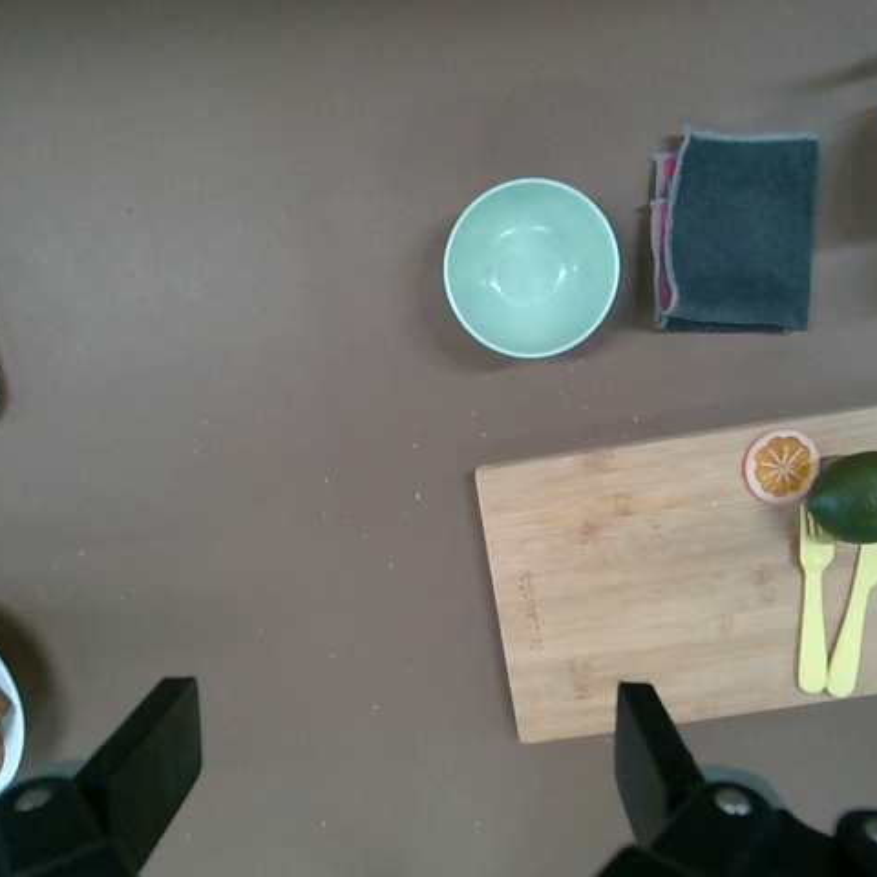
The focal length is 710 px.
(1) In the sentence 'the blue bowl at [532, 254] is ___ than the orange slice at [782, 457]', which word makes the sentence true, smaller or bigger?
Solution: bigger
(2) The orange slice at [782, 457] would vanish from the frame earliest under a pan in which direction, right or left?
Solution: left
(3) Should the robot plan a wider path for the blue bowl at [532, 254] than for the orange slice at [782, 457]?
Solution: yes
